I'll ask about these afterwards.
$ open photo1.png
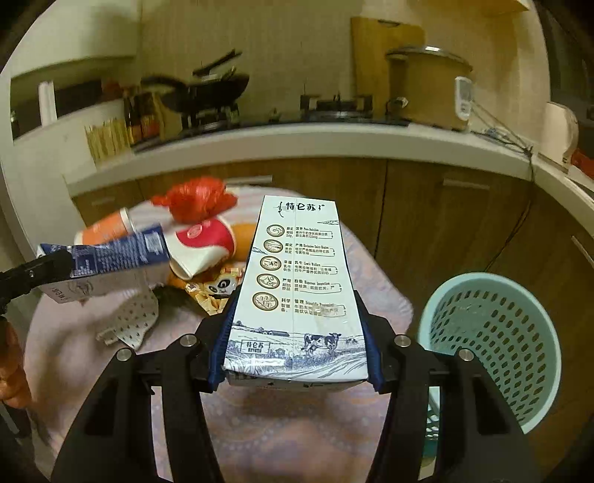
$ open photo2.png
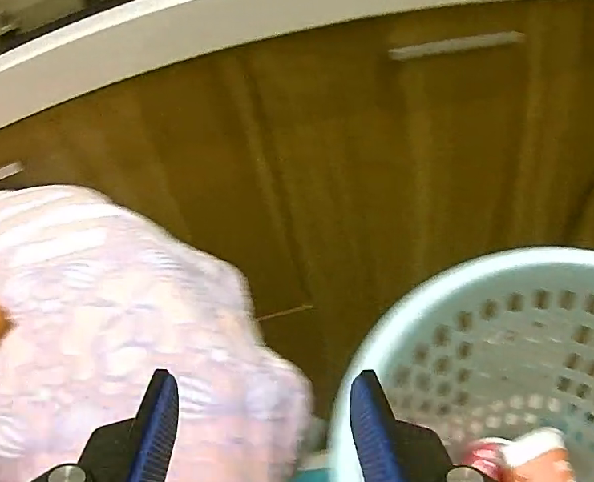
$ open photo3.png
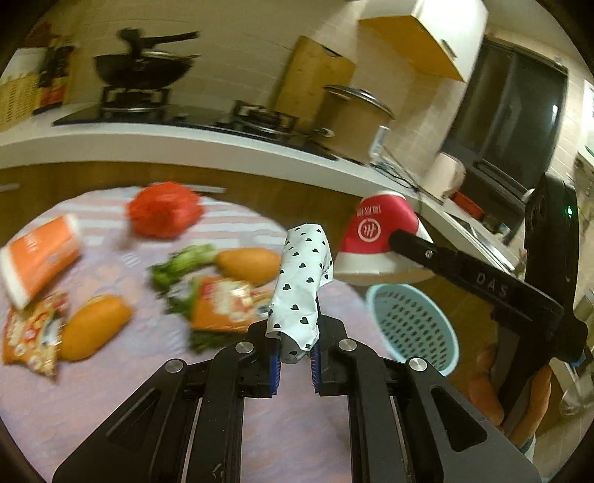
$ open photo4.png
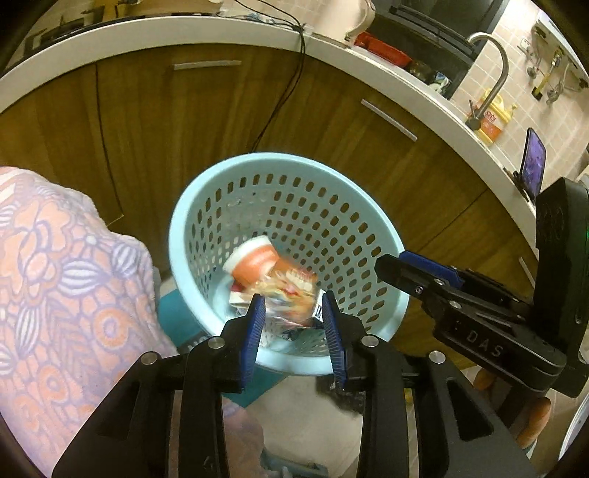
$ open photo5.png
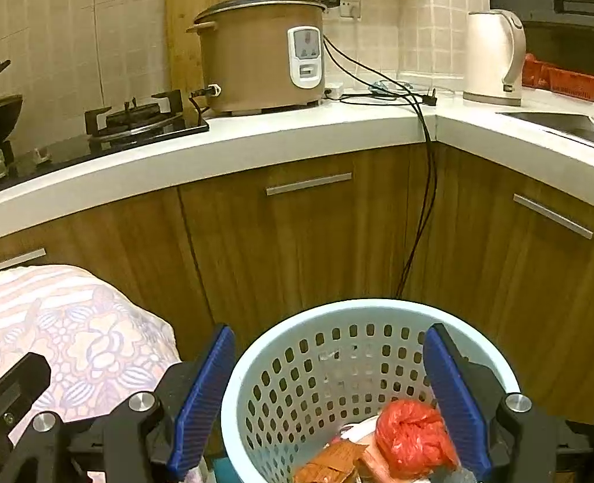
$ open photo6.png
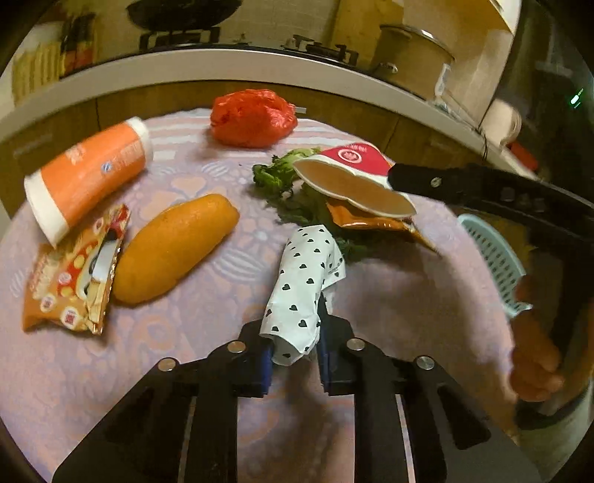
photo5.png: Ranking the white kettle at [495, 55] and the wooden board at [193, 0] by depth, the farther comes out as the wooden board.
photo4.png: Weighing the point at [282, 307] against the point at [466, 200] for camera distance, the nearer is the point at [282, 307].
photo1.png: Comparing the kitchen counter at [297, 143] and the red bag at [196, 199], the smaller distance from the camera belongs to the red bag.
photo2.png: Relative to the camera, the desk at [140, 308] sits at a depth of 26.6 centimeters.
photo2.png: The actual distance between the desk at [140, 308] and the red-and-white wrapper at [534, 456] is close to 31.8 centimeters.
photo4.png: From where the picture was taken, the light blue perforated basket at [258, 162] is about 27.7 centimeters away.
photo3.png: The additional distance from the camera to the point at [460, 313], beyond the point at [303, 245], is 47.6 centimeters.
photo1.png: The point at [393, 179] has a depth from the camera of 42.4 centimeters.
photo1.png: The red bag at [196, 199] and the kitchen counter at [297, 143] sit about 20.3 centimeters from each other.
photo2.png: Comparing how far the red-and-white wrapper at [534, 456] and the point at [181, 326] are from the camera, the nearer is the point at [181, 326].
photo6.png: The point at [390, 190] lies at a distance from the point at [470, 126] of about 88.5 centimeters.
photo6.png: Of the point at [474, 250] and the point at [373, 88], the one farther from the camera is the point at [373, 88].
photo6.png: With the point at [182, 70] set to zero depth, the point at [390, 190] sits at -7.2 centimeters.
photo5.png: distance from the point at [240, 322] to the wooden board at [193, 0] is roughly 84.6 centimeters
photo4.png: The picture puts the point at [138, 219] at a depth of 44.1 centimeters.
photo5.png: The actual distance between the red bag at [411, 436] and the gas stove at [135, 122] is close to 72.8 centimeters.
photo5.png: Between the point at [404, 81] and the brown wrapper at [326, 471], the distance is 111.1 centimeters.
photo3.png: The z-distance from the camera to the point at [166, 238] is 27.0 centimeters.
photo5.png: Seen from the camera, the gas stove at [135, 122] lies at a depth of 65.9 centimeters.
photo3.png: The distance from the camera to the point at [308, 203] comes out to 54.3 centimeters.
